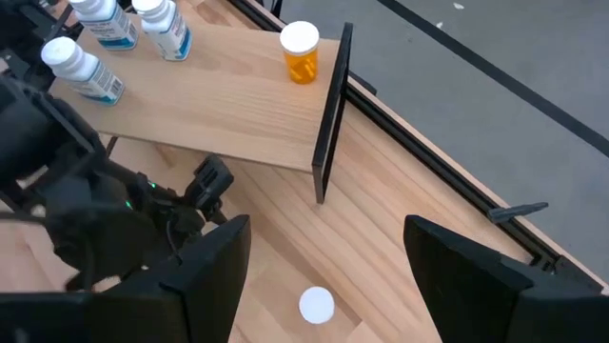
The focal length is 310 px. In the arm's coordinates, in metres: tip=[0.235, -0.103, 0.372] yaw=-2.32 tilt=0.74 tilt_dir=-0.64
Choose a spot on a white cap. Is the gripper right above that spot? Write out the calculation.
White cap: at (299, 37)
Where the gripper would land: (334, 279)
Error right in the picture ≈ -0.030 m
Error up in the picture ≈ 0.251 m
Picture right, in the arm's axes = (cos(yaw), sin(yaw)) = (cos(-2.32), sin(-2.32)) = (-0.681, -0.732)
Picture up, in the arm's axes = (-sin(yaw), cos(yaw)) = (0.732, -0.681)
Move = error right × picture right + error up × picture up = -0.030 × (-0.681, -0.732) + 0.251 × (0.732, -0.681) = (0.204, -0.149) m
Goal = tip + move = (0.235, -0.103) + (0.204, -0.149) = (0.439, -0.252) m
Length of the move = √(0.204² + (-0.149)²) = 0.253 m
Lined up (within 0.02 m)? 0.253 ≥ 0.02, so no
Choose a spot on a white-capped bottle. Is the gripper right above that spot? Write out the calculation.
White-capped bottle: at (74, 66)
Where the gripper would land: (334, 279)
Error right in the picture ≈ -0.295 m
Error up in the picture ≈ 0.226 m
Picture right, in the arm's axes = (cos(yaw), sin(yaw)) = (cos(-2.32), sin(-2.32)) = (-0.681, -0.732)
Picture up, in the arm's axes = (-sin(yaw), cos(yaw)) = (0.732, -0.681)
Move = error right × picture right + error up × picture up = -0.295 × (-0.681, -0.732) + 0.226 × (0.732, -0.681) = (0.366, 0.062) m
Goal = tip + move = (0.235, -0.103) + (0.366, 0.062) = (0.601, -0.041) m
Length of the move = √(0.366² + 0.062²) = 0.371 m
Lined up (within 0.02 m)? 0.371 ≥ 0.02, so no
